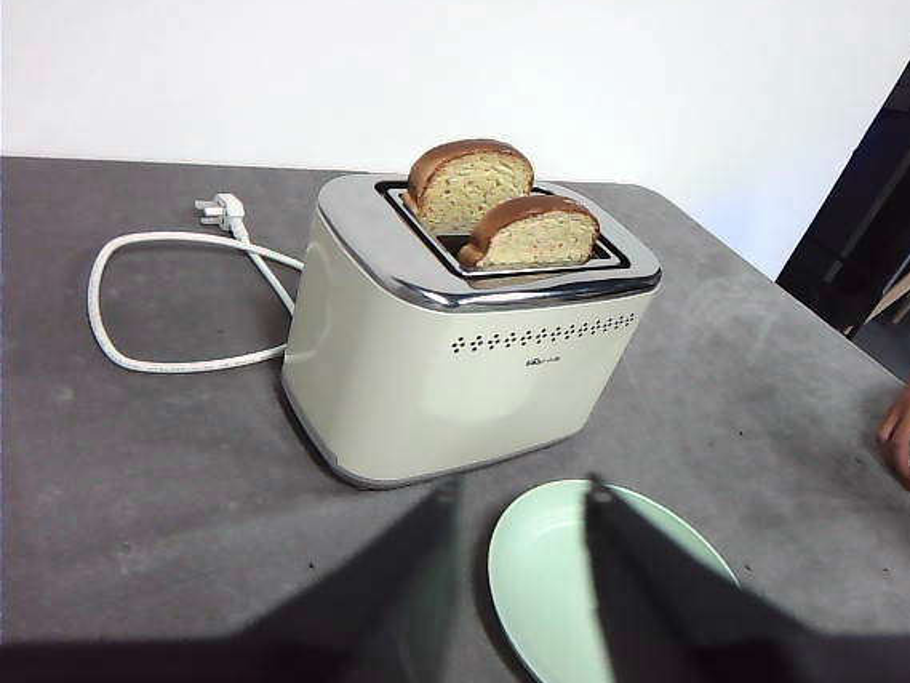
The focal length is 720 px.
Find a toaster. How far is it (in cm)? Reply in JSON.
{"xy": [432, 367], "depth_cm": 44.6}
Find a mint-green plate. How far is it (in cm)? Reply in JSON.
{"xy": [538, 559], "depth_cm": 50.7}
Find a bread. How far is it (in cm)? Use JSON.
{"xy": [459, 178], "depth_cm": 49.6}
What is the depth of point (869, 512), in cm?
70.9
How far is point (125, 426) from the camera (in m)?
0.491
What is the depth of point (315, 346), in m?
0.493
